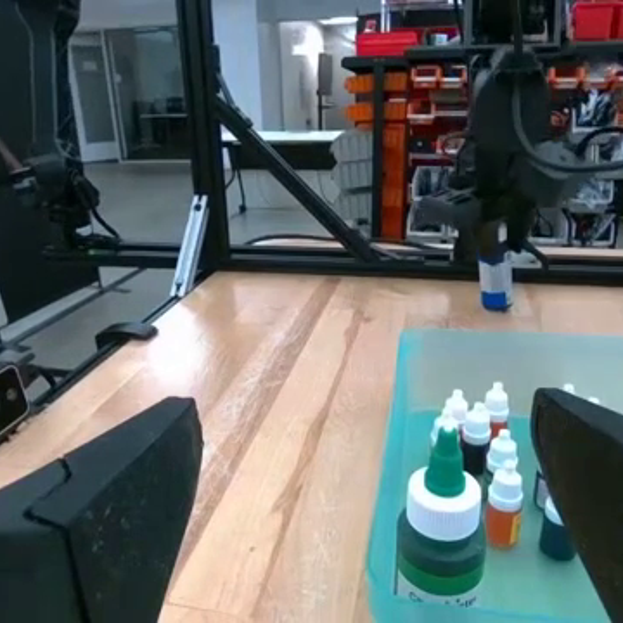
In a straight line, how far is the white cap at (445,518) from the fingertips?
approx 0.120m
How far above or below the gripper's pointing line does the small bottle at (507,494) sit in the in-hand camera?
Shift 0.133m down to line up.
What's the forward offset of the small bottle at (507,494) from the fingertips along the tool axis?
Estimated 0.143m.
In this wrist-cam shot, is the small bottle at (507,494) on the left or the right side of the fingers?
Easy: right.
